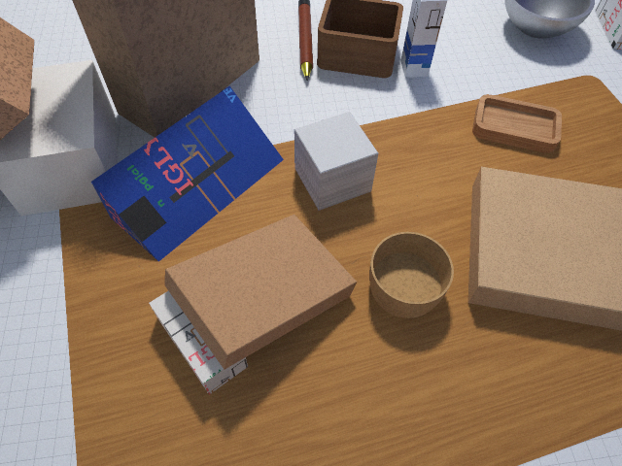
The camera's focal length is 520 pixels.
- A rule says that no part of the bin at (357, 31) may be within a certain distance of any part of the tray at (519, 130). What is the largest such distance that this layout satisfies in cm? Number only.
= 9.4
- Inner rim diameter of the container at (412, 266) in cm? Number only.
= 5.8
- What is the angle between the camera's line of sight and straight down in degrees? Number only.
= 33
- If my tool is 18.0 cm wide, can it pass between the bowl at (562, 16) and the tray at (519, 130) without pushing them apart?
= no
